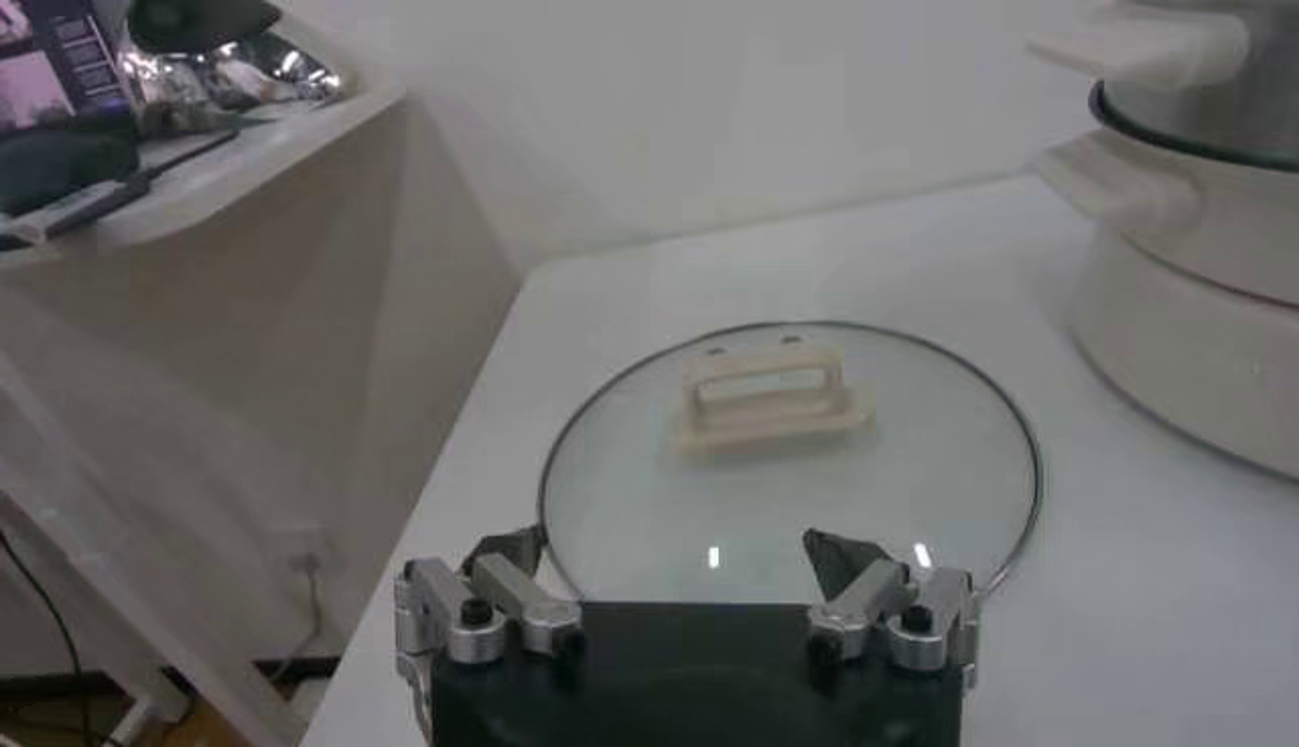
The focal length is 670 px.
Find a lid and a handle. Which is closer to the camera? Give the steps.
Lid: at (774, 431), depth ≈ 36.9 cm
Handle: at (1139, 195), depth ≈ 29.0 cm
Depths: 29.0 < 36.9
Answer: handle
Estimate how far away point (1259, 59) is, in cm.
24.4
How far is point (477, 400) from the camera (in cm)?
51.8
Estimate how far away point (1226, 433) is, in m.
0.31
